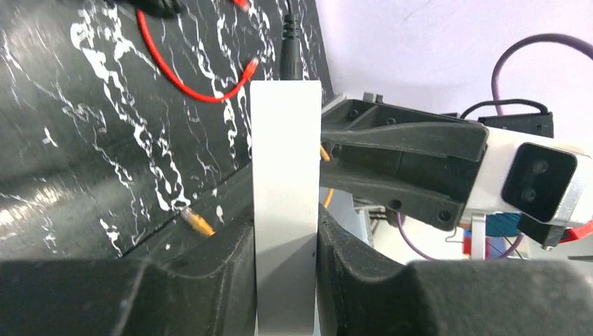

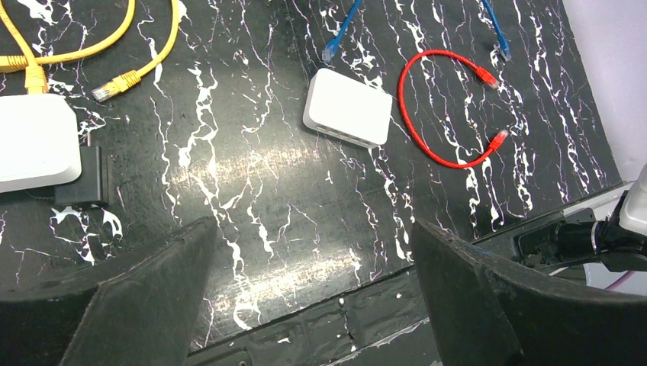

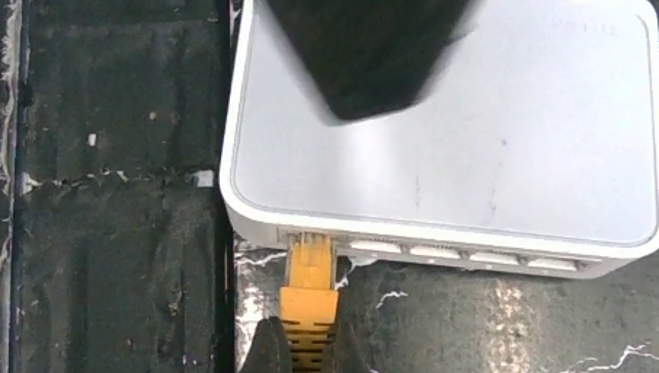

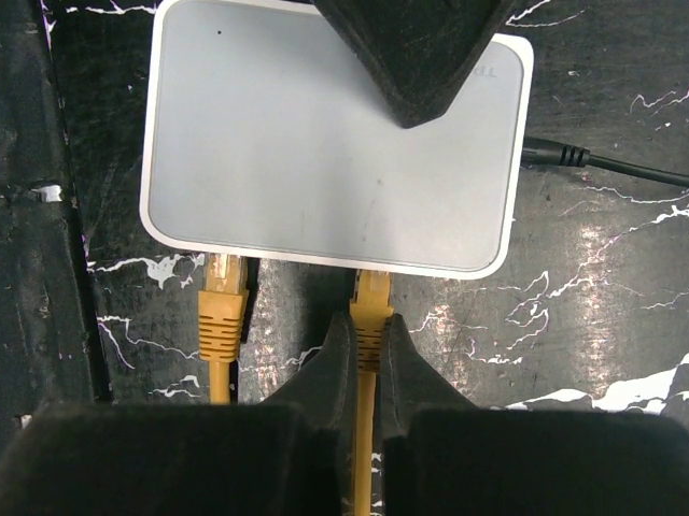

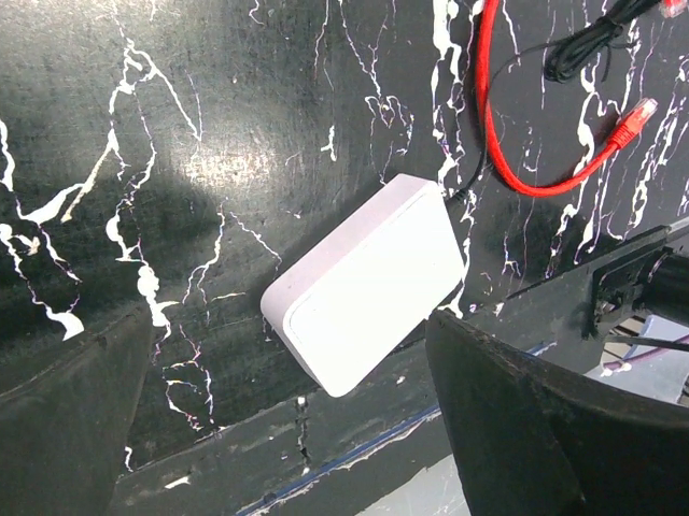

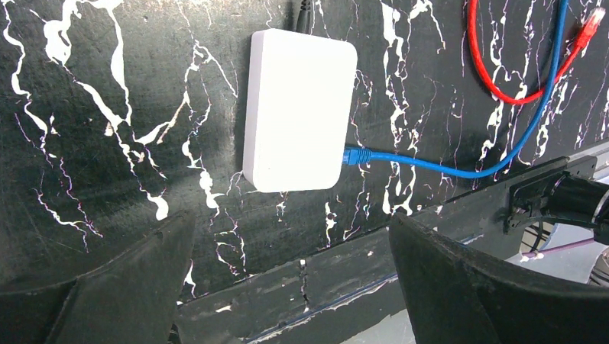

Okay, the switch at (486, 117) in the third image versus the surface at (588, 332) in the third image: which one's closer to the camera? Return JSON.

{"answer": "switch at (486, 117) in the third image"}

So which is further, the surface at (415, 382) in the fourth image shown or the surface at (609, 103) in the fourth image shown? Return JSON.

{"answer": "surface at (609, 103) in the fourth image shown"}

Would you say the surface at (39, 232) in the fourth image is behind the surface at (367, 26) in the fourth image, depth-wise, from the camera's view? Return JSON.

{"answer": true}

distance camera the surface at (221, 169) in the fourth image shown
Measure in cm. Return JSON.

{"answer_cm": 13.0}

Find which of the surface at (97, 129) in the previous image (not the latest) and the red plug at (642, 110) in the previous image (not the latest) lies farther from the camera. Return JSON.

{"answer": "red plug at (642, 110) in the previous image (not the latest)"}

